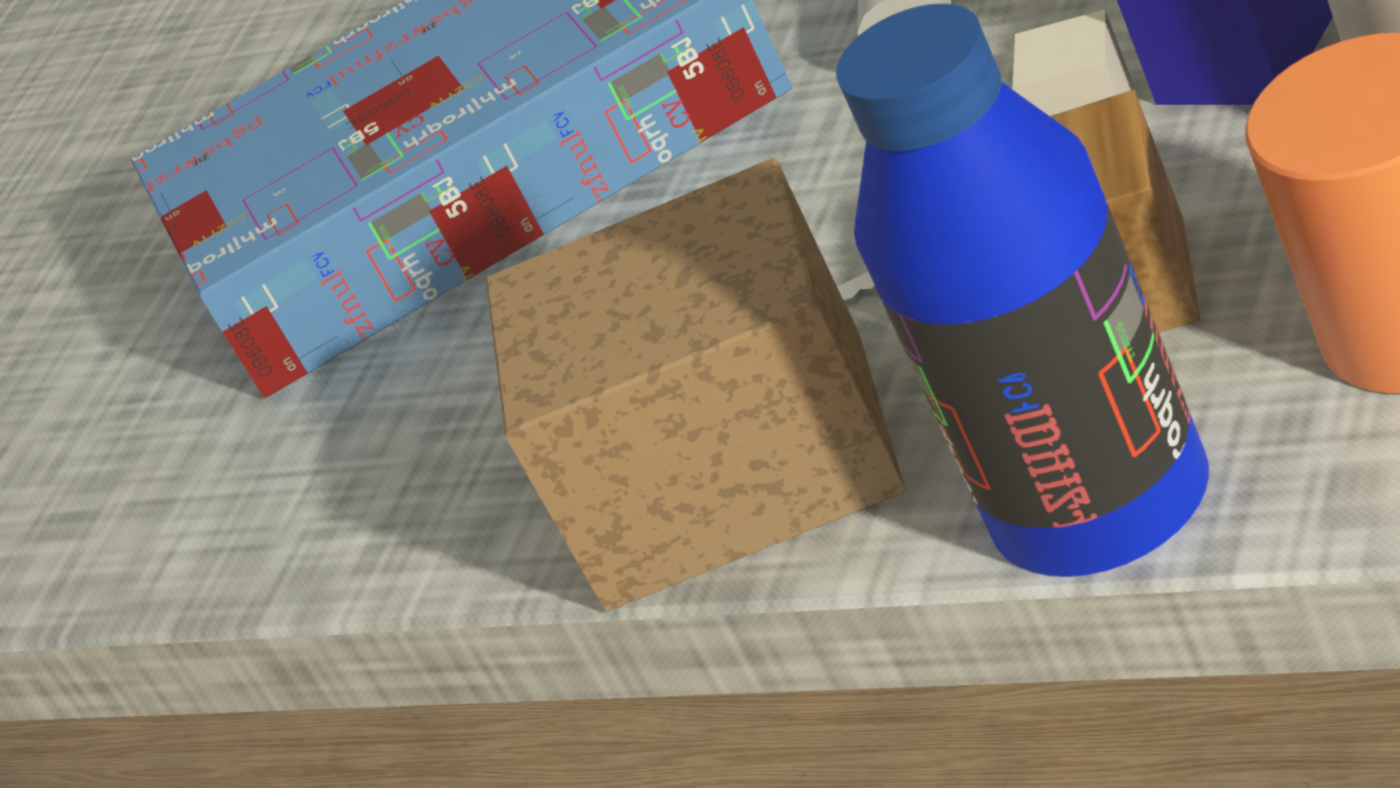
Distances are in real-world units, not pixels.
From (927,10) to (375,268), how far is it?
10.04 inches

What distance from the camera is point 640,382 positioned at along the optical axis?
26.86 inches

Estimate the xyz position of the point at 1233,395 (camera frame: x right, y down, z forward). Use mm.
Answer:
(118, 0, 691)

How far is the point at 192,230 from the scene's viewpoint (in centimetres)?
84.7

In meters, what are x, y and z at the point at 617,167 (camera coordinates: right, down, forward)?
(-0.022, -0.061, 0.848)

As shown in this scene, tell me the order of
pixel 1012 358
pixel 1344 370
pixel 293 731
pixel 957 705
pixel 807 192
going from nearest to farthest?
1. pixel 1012 358
2. pixel 1344 370
3. pixel 807 192
4. pixel 957 705
5. pixel 293 731

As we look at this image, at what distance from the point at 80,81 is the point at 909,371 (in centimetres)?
39.7

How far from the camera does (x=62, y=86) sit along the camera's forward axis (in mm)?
1034

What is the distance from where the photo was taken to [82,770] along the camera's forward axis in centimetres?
203.6

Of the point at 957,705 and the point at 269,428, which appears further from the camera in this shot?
the point at 957,705

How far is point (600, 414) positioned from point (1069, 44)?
17.2 centimetres

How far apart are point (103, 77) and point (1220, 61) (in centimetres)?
41.7

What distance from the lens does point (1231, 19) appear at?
752 mm

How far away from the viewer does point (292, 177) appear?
84.8 centimetres

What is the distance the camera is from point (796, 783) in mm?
1769

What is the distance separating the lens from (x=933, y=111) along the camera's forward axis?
0.605m

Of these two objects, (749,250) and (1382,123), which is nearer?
(1382,123)
